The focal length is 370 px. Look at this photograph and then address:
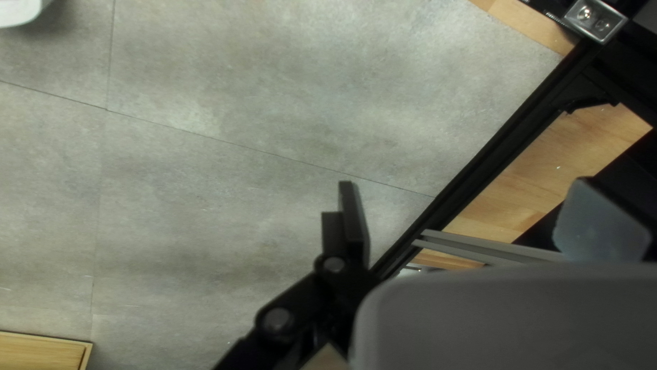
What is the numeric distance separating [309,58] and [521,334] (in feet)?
0.733

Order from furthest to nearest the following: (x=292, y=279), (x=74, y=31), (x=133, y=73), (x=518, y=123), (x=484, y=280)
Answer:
(x=292, y=279) → (x=518, y=123) → (x=133, y=73) → (x=74, y=31) → (x=484, y=280)

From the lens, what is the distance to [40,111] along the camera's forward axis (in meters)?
0.258

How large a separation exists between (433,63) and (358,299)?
228mm

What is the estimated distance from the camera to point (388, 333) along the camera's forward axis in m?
0.072

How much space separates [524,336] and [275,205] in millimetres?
299

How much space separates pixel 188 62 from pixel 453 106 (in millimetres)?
201

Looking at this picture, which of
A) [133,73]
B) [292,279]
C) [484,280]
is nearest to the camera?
[484,280]

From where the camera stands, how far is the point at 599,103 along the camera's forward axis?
0.263 m

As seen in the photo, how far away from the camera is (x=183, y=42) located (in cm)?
23.6

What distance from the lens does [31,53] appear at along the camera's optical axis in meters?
0.230

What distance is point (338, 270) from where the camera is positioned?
0.106 m

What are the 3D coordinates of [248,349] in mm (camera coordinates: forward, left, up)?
(93, 20, -41)

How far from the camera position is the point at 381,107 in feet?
0.948

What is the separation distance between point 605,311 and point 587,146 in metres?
0.345

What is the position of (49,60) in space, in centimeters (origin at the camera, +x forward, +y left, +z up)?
(23.4, 17.6, 8.1)

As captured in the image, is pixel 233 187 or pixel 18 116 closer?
pixel 18 116

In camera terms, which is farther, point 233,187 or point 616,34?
point 233,187

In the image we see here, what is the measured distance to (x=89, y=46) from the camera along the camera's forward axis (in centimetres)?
23.1

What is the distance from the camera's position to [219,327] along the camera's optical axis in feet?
1.702

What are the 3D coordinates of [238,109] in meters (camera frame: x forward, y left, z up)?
(0.276, 0.065, 0.058)

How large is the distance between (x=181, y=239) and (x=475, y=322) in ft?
1.153

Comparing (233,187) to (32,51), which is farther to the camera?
(233,187)
